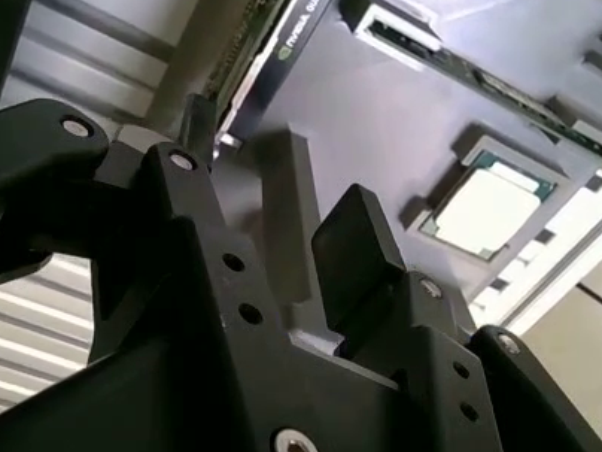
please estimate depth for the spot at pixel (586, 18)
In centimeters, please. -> 26.3 centimeters
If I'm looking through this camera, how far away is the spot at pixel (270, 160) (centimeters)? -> 28.6 centimeters
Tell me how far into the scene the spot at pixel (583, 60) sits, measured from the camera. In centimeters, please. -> 27.4 centimeters
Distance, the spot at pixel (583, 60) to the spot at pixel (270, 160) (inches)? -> 5.9 inches
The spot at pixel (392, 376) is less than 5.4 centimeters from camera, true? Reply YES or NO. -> NO
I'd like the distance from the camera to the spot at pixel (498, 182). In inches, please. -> 11.5 inches
